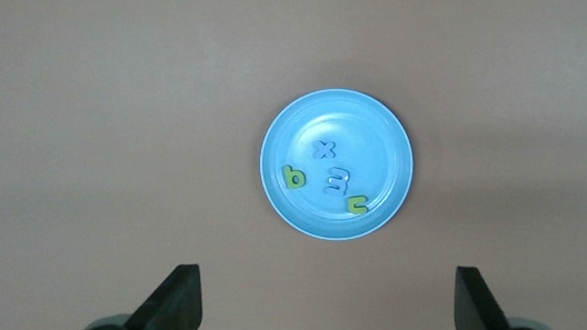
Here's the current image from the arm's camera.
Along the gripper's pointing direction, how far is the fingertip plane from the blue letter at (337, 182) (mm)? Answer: 417
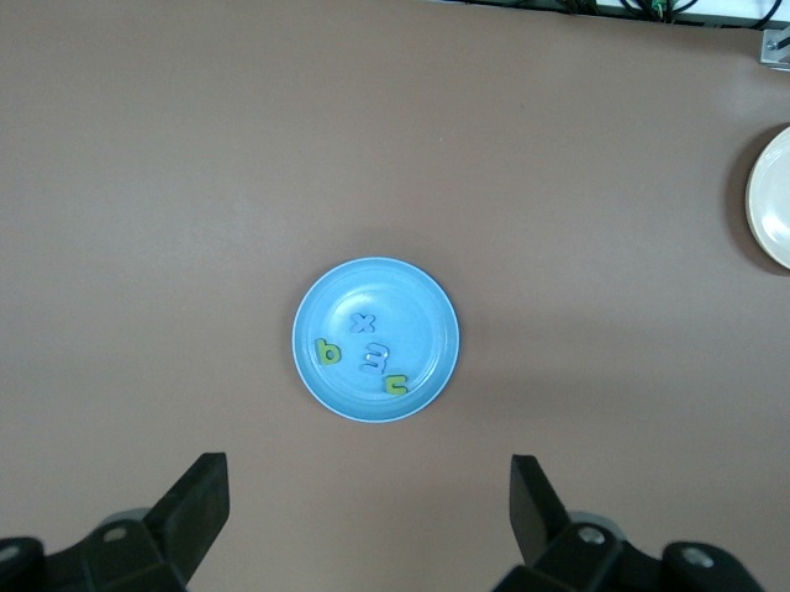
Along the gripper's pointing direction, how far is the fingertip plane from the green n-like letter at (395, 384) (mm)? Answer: 424
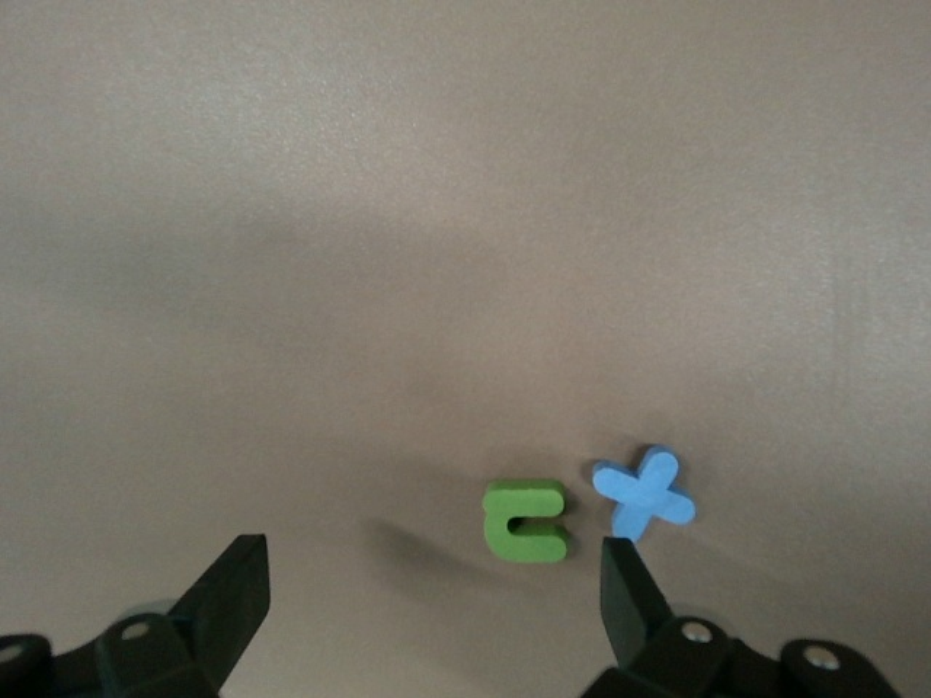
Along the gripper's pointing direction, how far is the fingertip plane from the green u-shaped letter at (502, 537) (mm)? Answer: 5
